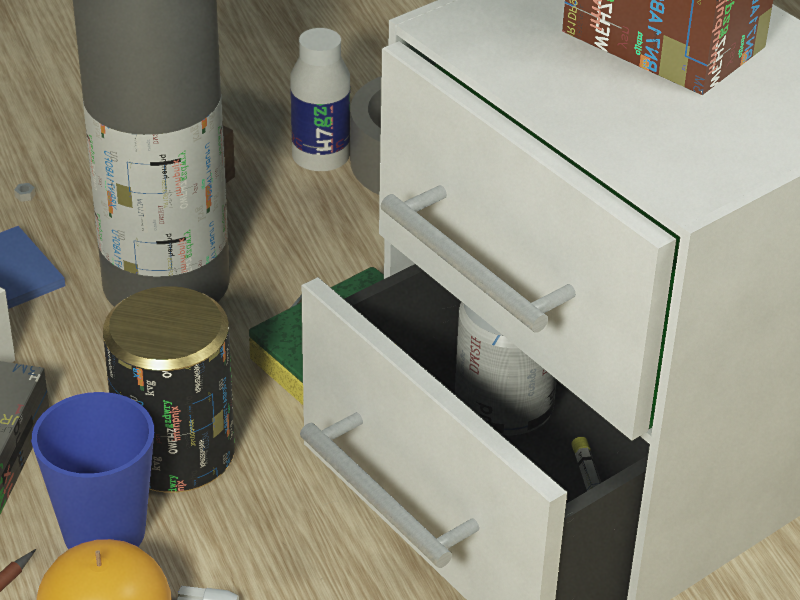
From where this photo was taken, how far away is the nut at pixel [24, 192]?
1406 millimetres
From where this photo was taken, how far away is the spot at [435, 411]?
1062 millimetres
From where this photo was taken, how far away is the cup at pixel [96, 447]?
1157 millimetres
